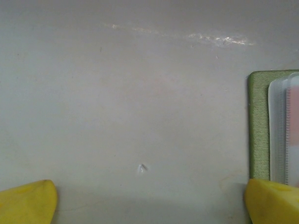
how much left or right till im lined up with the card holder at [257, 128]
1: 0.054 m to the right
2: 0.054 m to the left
1
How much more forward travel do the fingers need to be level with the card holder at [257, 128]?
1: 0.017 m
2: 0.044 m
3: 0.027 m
1
